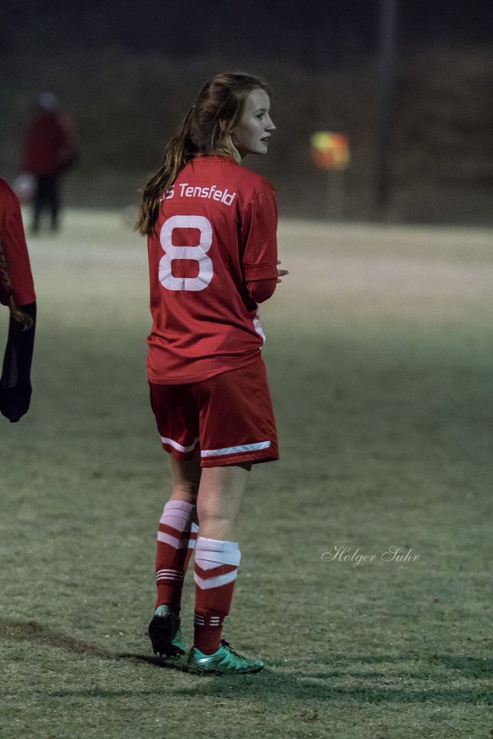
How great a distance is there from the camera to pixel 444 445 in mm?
11883

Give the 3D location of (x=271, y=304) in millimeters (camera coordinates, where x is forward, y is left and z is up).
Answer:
(24000, -247, 654)

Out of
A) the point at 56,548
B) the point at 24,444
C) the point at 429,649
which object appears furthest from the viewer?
the point at 24,444

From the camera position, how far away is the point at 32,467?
34.5 ft

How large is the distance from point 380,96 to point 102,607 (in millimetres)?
52394

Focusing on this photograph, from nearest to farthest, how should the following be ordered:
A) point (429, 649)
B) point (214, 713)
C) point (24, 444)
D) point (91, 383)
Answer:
1. point (214, 713)
2. point (429, 649)
3. point (24, 444)
4. point (91, 383)

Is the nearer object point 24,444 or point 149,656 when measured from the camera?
point 149,656

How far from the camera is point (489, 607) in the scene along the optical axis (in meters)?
7.21

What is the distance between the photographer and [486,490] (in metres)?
10.2

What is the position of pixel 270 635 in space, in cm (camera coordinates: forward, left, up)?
(662, -7, -74)

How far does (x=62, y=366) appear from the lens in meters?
15.9

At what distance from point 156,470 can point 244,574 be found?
2.88 m

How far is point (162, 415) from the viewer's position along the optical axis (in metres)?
6.06

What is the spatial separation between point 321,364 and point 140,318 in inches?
176

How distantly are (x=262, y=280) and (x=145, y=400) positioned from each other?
26.7ft

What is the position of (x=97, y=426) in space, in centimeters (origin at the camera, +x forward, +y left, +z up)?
(1235, 77, -29)

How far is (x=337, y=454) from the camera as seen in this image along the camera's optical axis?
11406mm

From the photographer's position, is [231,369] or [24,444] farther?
[24,444]

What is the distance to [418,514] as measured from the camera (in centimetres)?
937

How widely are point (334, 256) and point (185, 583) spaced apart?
26.0m

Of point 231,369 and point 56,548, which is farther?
point 56,548

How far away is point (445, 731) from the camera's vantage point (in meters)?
5.27

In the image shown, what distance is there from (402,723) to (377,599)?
1.97m
